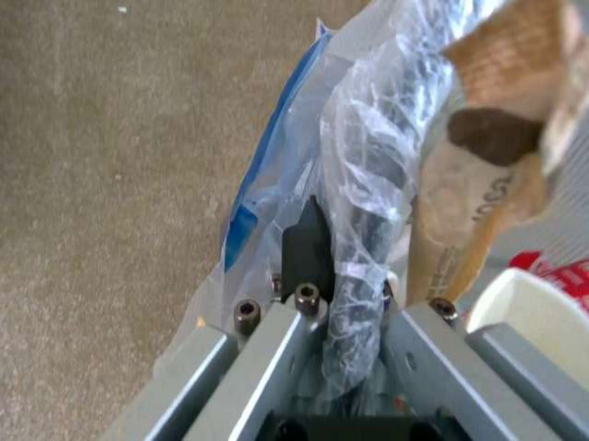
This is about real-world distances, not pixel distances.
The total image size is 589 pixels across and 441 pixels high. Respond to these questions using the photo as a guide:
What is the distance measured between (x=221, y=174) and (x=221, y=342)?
356mm

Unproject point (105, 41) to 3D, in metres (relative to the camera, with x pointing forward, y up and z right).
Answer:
(0.419, 0.192, -0.264)

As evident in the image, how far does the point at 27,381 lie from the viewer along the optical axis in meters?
0.293

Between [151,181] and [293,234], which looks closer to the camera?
[293,234]

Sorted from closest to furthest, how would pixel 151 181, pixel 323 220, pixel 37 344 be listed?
pixel 323 220 < pixel 37 344 < pixel 151 181

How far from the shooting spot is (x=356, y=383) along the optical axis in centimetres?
10.0

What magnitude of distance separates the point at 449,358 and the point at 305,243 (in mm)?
60

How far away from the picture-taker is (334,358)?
10.1 centimetres

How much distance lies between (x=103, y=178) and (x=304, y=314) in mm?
364

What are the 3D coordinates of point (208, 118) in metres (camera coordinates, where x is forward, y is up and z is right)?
(0.440, 0.115, -0.124)

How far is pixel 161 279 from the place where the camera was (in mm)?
359

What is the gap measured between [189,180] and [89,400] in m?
0.216

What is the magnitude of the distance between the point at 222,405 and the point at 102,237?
35.2 centimetres

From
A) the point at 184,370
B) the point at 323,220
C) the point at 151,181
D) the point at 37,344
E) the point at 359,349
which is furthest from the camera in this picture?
the point at 151,181

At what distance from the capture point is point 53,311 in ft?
1.033

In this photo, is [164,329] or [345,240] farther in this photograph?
[164,329]

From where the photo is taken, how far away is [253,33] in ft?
1.677

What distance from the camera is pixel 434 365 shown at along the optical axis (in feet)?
0.254

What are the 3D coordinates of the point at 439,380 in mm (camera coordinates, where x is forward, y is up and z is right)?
(76, -30, 38)

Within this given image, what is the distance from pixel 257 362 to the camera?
77 mm

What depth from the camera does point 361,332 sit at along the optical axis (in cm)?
10.0

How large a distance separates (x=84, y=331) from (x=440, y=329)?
1.184 feet

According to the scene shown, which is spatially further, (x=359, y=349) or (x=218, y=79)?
(x=218, y=79)
